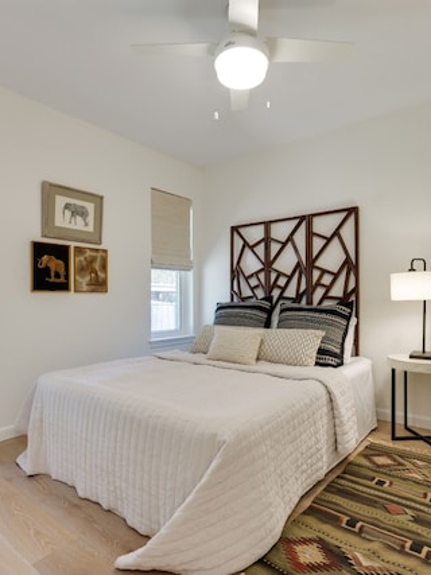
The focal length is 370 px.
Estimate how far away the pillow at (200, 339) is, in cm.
322.5
